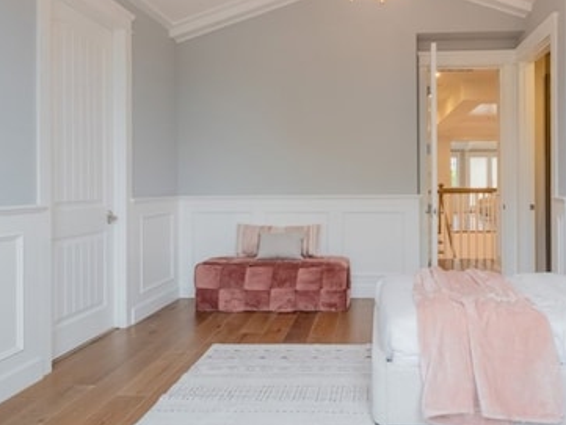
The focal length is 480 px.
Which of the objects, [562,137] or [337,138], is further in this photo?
[337,138]

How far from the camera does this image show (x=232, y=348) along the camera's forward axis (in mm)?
3544

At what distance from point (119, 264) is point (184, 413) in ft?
6.33

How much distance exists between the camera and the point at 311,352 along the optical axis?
3367mm

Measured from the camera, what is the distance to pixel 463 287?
258 centimetres

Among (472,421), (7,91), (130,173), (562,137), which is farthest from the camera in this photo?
(130,173)

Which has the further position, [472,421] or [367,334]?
[367,334]

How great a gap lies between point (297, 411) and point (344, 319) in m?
1.74

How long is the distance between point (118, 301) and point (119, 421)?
1.78 m

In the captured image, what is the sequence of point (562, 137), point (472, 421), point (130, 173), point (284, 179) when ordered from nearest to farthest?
point (472, 421) < point (562, 137) < point (130, 173) < point (284, 179)

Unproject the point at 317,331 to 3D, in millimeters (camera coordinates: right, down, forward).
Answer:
(290, 938, 3847)

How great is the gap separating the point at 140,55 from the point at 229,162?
1.32m

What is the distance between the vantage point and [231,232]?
522 centimetres

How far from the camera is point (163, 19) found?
15.7 ft

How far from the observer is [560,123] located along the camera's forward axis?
141 inches

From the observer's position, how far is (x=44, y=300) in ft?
10.6

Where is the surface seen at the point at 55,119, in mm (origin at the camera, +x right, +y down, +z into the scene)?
(-1485, -625, 3497)

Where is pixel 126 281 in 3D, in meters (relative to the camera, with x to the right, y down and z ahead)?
(-1.25, 0.56, 4.25)

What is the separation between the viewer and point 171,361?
3393 millimetres

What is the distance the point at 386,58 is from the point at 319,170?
1.34m

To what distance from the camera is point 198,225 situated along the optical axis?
528 centimetres

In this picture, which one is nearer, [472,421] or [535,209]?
[472,421]

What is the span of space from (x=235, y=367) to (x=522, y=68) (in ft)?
13.2
